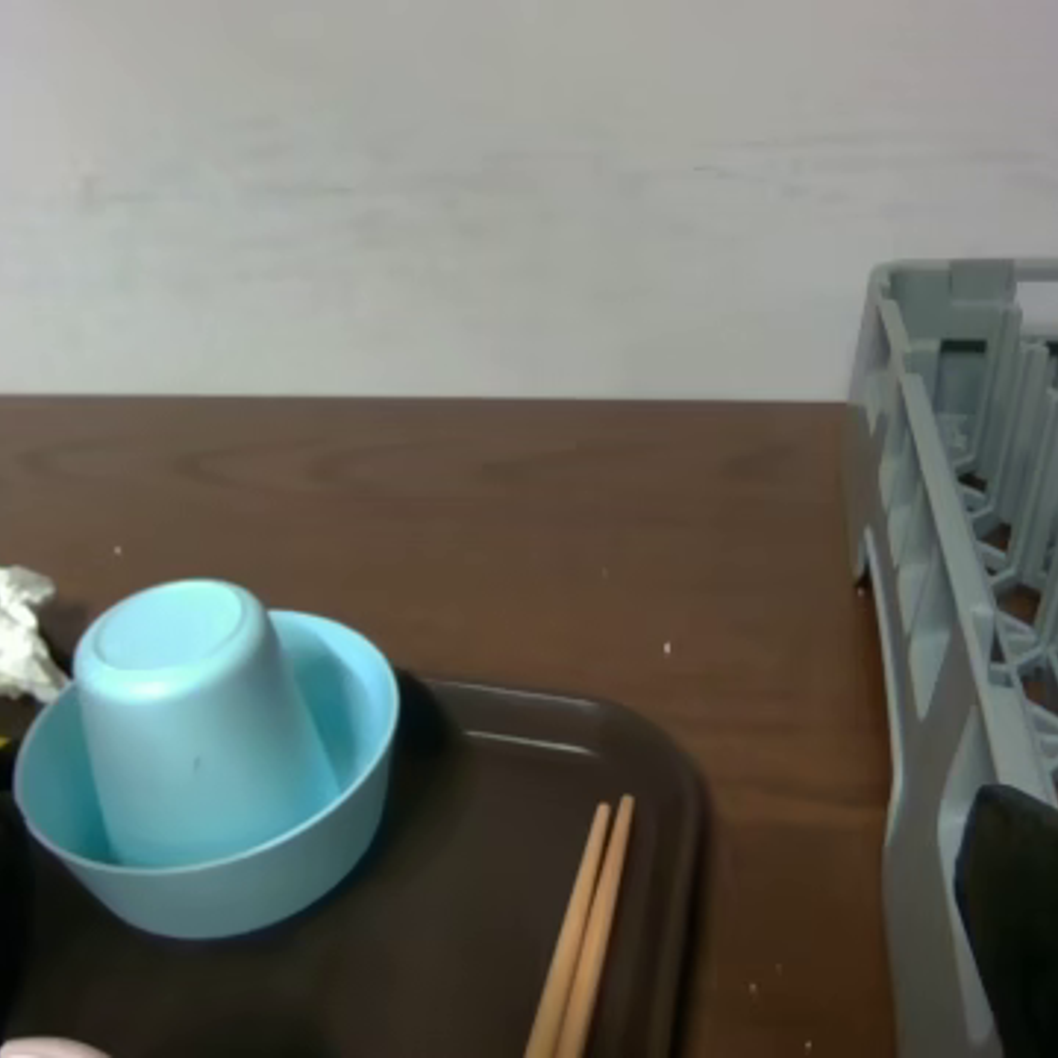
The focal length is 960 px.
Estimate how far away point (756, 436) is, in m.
0.560
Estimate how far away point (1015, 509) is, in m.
0.429
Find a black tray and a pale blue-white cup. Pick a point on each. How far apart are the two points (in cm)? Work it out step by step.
Black tray: at (401, 971), depth ≈ 27.4 cm
Pale blue-white cup: at (210, 768), depth ≈ 26.7 cm
Offset across the image ≈ 8.0 cm
Depth offset = 27.4 − 26.7 = 0.7 cm
Straight-line distance = √(offset across the image² + depth offset²) = √(8.0² + 0.7²) = 8.0 cm
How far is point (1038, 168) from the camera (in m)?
0.505
